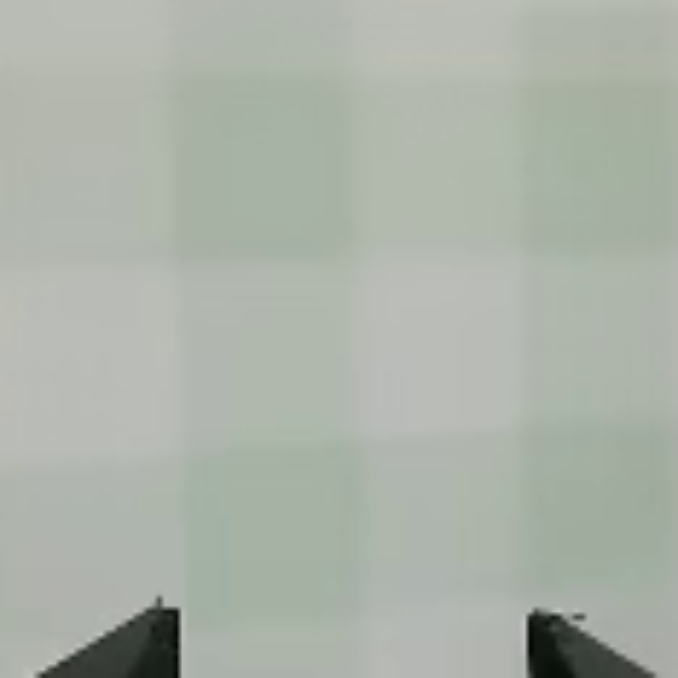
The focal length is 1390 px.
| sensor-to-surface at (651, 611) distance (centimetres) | 32.6 |
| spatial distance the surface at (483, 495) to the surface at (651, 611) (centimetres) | 5.3 |
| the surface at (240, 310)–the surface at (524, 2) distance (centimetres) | 9.3 |
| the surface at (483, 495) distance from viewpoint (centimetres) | 31.1 |
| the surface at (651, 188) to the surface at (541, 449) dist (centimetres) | 6.5 |
